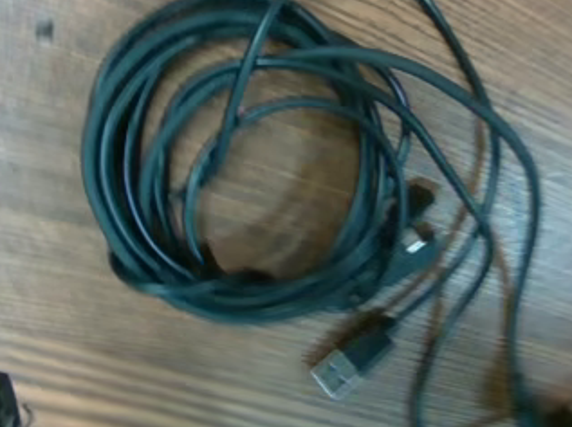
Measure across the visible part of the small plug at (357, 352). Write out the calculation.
Physical size ≈ 3.5 cm
Edge pixels: (322, 388), (391, 319)
Size in the image = √((391 - 322)² + (388 - 319)²) = 98 px
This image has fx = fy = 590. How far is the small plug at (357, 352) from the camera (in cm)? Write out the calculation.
Depth = focal length × physical size / size in the image = 590 × 3.5 / 98 = 21.1 cm
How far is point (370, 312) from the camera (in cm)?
21.3
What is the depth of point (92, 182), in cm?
16.7
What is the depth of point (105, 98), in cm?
16.4
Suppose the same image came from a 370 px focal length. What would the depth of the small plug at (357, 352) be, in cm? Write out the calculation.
Depth = focal length × physical size / size in the image = 370 × 3.5 / 98 = 13.2 cm
